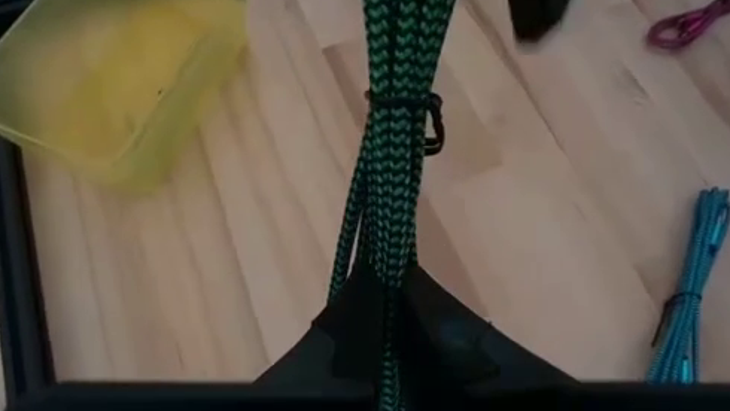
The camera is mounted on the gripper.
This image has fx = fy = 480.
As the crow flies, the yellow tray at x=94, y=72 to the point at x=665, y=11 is 495 millimetres.
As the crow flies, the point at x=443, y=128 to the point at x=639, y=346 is 202 millimetres.
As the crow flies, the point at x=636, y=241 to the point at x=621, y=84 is 138 millimetres.
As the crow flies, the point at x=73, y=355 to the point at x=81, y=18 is 262 millimetres.
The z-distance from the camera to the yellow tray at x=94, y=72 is 386 millimetres.
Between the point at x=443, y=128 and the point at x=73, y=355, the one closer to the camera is the point at x=73, y=355.
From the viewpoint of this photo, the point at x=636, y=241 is 346 millimetres away.
